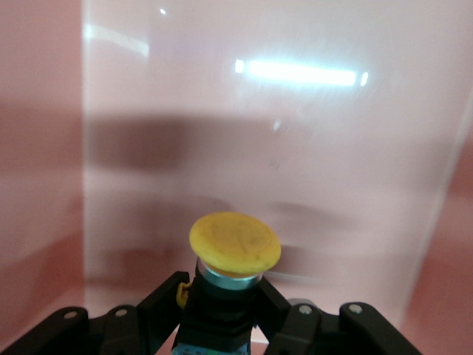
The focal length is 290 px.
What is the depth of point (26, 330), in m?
0.150
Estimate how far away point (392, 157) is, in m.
0.166
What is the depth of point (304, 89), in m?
0.158
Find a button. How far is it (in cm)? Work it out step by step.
Pixel: (233, 251)
Endpoints: (191, 228), (278, 261)
Apparent span = √((278 - 191)² + (261 - 228)²) = 93 px
Physical span ≈ 4.0 cm
Depth = focal length · physical span / apparent span = 290 · 4.0 / 93 = 12.5 cm
